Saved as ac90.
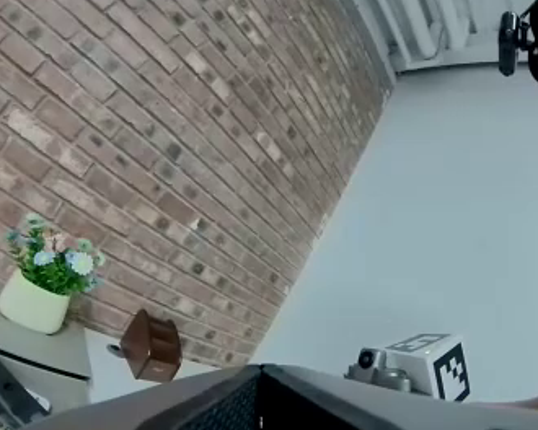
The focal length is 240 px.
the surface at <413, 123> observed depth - 47.0 inches
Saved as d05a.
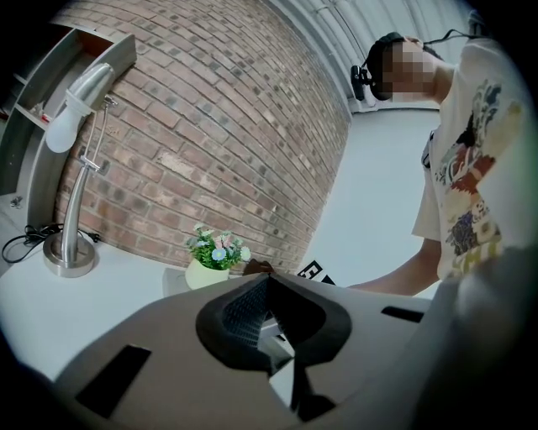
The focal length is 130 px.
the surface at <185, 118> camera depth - 12.9 inches
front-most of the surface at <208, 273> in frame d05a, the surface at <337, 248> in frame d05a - the surface at <208, 273> in frame d05a
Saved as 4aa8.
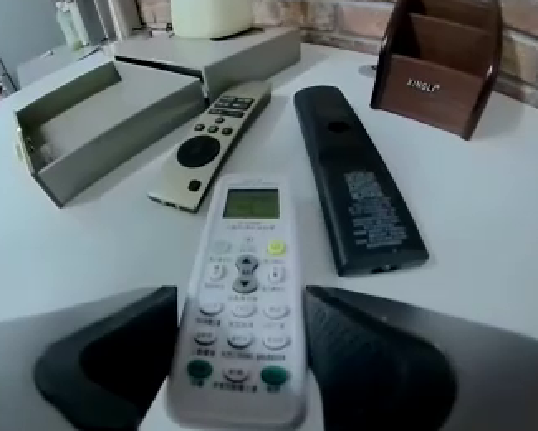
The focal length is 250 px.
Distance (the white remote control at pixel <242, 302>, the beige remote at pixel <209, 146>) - 4.8 inches
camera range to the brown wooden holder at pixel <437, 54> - 7.5 inches
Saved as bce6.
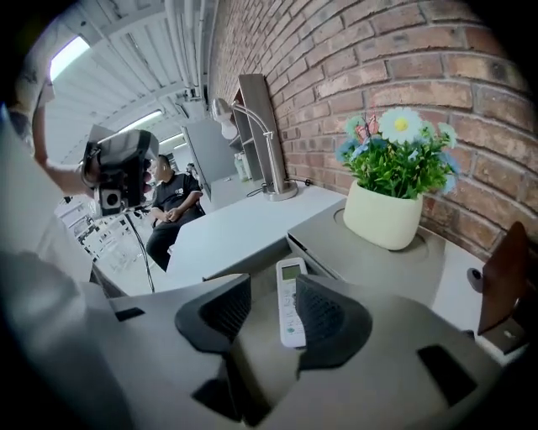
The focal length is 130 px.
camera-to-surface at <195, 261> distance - 11.5 inches
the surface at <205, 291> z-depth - 2.7 inches
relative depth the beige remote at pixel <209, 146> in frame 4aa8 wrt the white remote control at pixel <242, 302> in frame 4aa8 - 3.1 inches
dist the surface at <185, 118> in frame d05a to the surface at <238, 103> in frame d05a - 9.0 inches
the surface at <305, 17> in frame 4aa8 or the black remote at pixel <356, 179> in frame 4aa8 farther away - the surface at <305, 17> in frame 4aa8
